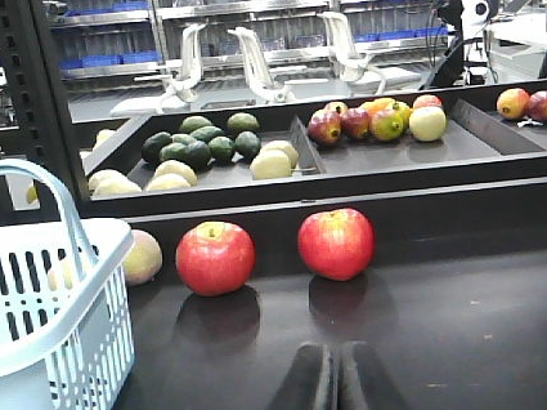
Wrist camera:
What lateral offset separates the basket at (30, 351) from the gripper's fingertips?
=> left 19.2 centimeters
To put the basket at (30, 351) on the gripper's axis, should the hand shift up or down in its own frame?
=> down
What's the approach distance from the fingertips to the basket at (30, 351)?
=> 26.1 centimeters
